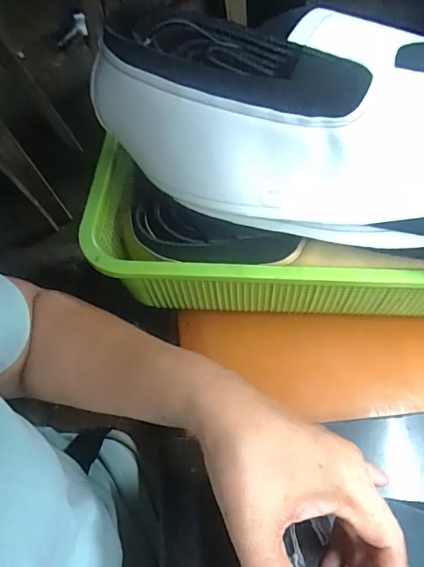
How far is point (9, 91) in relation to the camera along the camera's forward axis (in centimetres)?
124.4

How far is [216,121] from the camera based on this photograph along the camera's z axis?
11.71 inches

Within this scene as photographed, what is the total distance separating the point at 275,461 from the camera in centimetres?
22.1

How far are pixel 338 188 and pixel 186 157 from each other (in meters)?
0.105

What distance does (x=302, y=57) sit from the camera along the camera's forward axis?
0.291 m

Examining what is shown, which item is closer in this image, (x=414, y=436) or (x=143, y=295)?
(x=414, y=436)

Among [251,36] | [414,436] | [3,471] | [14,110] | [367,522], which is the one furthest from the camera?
[14,110]

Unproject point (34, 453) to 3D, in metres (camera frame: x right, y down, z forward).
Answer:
(-0.104, 0.101, 0.264)

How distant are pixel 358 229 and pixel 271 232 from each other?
0.213ft

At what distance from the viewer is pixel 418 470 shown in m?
0.326

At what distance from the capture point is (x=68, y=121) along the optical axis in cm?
126.4

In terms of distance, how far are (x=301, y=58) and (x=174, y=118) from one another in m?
0.086

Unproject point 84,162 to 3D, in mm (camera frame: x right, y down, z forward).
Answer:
(-352, -334, 1340)

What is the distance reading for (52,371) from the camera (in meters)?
0.330

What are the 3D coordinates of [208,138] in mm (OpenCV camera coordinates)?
(-1, -93, 306)

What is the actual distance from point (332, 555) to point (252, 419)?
0.341ft

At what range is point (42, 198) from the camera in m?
1.104

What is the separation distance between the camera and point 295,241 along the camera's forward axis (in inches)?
13.73

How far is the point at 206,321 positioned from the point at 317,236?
5.99 inches

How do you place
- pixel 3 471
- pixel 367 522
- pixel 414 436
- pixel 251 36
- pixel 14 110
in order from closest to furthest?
pixel 367 522 → pixel 3 471 → pixel 251 36 → pixel 414 436 → pixel 14 110

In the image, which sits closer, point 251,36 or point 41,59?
point 251,36

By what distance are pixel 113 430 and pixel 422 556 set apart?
35.6 centimetres

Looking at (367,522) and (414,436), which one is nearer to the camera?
(367,522)
